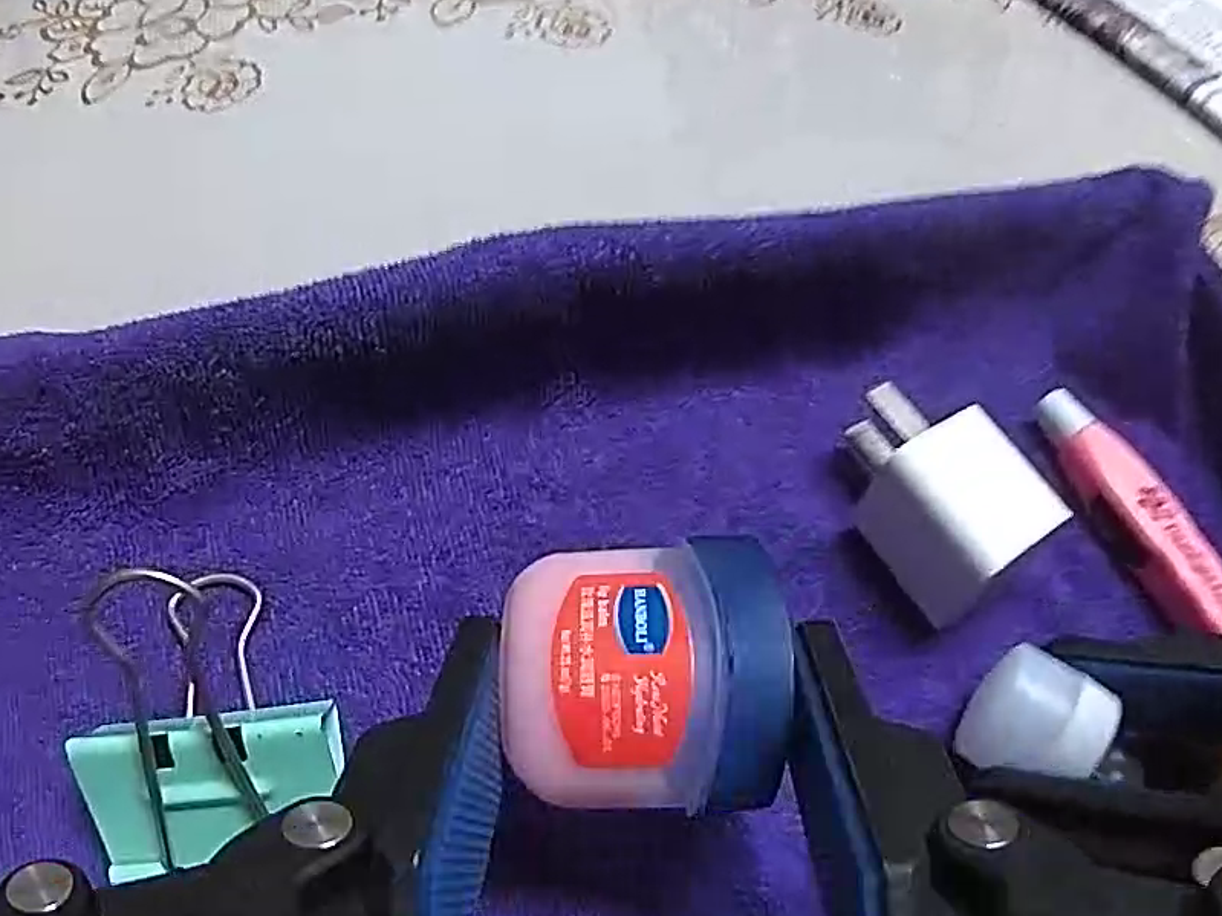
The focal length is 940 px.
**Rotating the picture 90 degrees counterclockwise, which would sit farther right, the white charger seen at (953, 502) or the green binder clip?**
the green binder clip

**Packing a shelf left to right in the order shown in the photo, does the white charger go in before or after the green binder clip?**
after

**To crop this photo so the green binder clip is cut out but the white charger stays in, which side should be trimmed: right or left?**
left

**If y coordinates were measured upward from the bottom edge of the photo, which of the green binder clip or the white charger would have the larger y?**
the white charger

